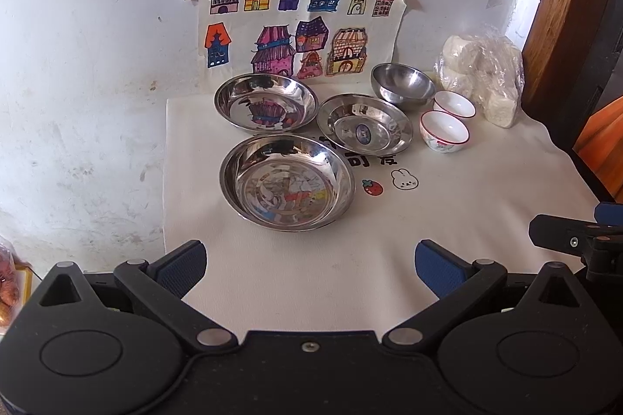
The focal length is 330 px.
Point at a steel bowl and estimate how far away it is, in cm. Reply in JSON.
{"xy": [283, 181], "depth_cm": 40.8}
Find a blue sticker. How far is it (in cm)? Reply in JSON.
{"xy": [363, 136], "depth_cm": 50.9}
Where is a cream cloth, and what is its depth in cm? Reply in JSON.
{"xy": [346, 274], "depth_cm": 33.5}
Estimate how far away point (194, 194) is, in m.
0.387
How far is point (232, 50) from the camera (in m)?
0.511
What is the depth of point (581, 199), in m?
0.454
